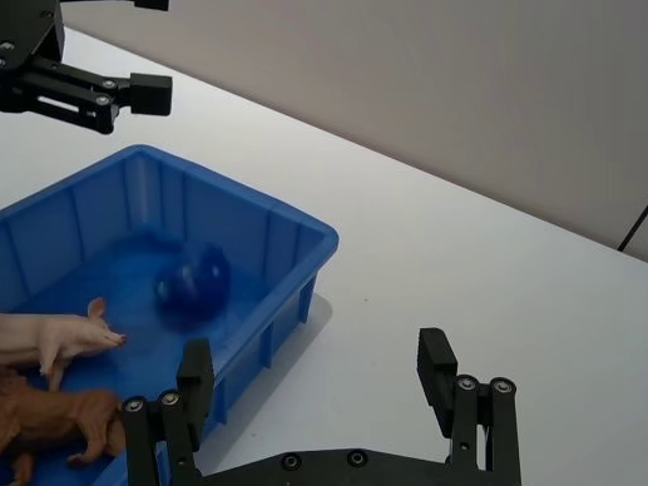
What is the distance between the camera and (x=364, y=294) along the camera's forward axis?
1.247 ft

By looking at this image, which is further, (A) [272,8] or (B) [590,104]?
(A) [272,8]

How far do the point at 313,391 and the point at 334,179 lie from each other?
0.253 metres

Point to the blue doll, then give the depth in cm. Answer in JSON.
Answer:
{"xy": [193, 284], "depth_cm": 32.2}

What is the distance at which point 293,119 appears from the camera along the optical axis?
598mm

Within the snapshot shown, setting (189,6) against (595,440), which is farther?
(189,6)

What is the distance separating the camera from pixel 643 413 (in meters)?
0.339

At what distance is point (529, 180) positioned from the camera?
525 millimetres

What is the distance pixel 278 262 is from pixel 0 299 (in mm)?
178

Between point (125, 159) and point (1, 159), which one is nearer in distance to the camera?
point (125, 159)

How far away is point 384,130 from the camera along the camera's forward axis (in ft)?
1.893

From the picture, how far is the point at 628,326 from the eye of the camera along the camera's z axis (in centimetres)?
40.4

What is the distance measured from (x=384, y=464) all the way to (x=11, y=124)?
0.544 m

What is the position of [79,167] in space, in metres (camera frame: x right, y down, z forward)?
(-0.233, -0.072, 0.458)

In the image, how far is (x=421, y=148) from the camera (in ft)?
1.856

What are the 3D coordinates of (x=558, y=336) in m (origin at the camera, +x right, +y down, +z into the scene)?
(0.177, 0.071, 0.381)

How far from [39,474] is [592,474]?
303mm

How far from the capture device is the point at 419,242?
0.443m
